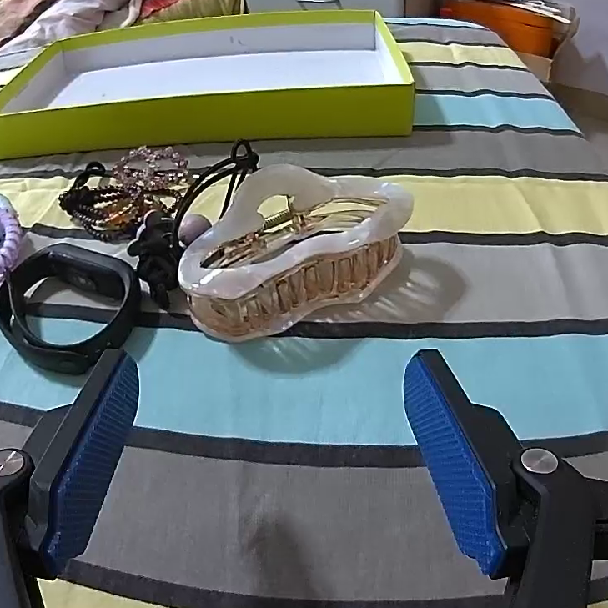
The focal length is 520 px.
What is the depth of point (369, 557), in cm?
12.1
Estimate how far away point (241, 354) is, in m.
0.183
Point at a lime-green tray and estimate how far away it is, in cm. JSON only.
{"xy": [254, 75], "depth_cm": 36.9}
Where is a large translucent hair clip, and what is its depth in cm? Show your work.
Position in the image: (259, 270)
Endpoints: (180, 285), (410, 195)
Apparent size = √((410 - 180)² + (285 - 195)²) = 247 px
Real size ≈ 8.8 cm
Distance from the camera = focal length · real size / apparent size = 520 · 8.8 / 247 = 18.5 cm
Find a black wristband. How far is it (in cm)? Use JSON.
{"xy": [97, 274], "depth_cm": 20.2}
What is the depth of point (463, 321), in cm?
18.3
